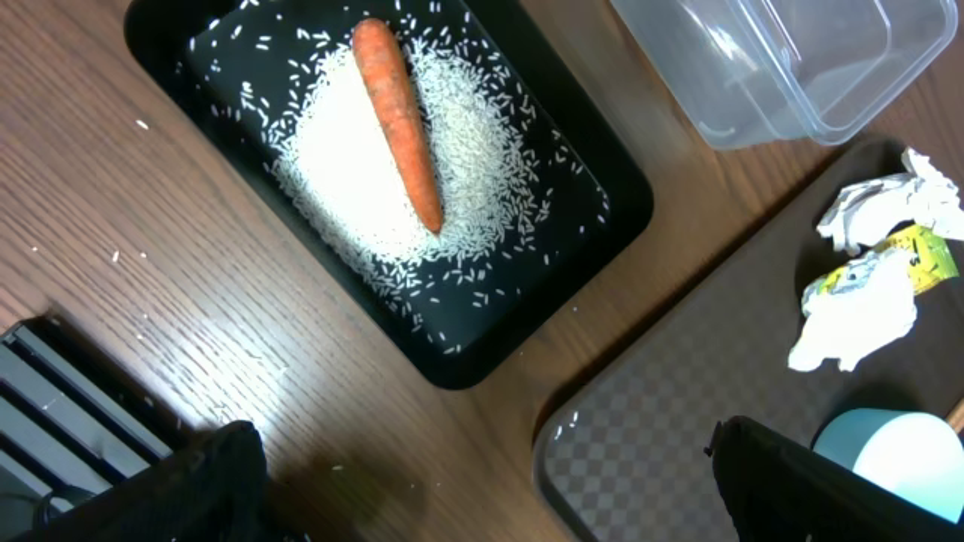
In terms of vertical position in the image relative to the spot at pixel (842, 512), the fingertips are further up.
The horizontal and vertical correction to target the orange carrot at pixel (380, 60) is 2.4 in to the left and 2.3 in up.
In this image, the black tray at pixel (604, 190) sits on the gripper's right.
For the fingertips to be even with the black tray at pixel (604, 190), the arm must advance 10.4 in.
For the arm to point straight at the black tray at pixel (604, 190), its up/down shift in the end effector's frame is 1.1 in down.
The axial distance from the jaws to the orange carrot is 9.2 in.
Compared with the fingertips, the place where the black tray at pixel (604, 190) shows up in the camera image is higher.
